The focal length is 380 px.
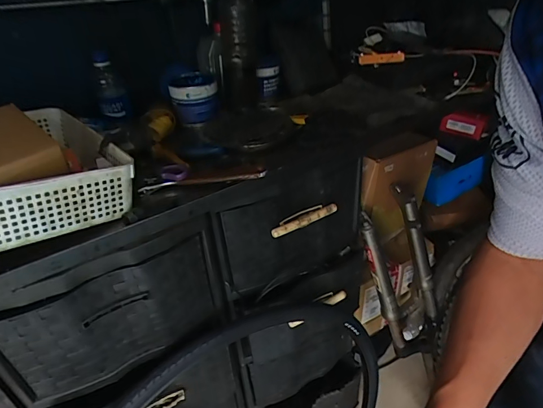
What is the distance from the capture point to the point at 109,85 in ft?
2.516

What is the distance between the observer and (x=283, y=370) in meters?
0.928

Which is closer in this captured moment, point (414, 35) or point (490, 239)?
point (490, 239)

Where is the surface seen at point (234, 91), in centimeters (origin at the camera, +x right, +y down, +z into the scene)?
(-8.0, -24.2, 82.2)

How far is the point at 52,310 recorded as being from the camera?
0.506 m

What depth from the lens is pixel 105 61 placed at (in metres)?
0.743

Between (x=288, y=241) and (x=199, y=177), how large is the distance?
221mm

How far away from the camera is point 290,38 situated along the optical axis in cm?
91.7

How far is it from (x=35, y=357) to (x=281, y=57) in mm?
766

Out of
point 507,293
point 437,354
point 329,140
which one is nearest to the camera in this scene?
point 507,293

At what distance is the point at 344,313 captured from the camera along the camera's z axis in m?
0.882

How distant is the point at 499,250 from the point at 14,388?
2.185ft

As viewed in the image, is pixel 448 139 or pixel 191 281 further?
pixel 448 139

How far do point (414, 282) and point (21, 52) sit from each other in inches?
41.61

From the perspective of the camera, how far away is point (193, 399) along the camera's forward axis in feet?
2.298

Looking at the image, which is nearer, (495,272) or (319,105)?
(495,272)

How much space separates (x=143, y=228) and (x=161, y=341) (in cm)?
24.4

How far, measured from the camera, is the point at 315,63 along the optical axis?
980 millimetres

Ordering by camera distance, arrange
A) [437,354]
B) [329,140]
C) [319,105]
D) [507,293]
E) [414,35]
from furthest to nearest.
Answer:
[437,354] > [414,35] > [319,105] > [329,140] > [507,293]

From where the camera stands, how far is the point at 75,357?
1.856 ft

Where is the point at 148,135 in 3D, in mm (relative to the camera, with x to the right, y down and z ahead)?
(-244, -135, 755)

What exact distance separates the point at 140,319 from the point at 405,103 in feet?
2.214

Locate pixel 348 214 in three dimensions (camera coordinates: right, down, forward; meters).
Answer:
(0.161, 0.022, 0.793)
